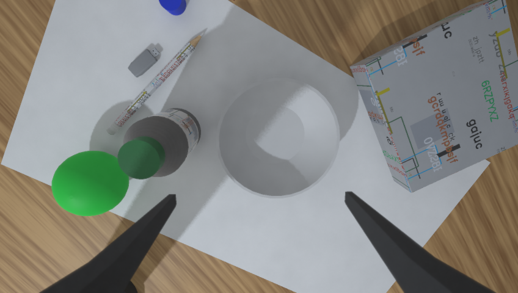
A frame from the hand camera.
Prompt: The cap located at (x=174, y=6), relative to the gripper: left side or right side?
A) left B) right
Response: A) left

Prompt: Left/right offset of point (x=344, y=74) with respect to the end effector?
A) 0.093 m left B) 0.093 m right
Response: B) 0.093 m right

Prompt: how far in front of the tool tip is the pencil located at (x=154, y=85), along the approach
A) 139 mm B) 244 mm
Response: A) 139 mm

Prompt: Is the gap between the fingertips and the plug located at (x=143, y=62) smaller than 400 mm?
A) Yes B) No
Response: A) Yes

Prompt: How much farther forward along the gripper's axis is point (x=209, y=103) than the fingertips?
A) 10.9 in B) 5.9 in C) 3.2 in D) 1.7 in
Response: B) 5.9 in

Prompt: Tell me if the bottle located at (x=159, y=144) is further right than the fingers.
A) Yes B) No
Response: B) No

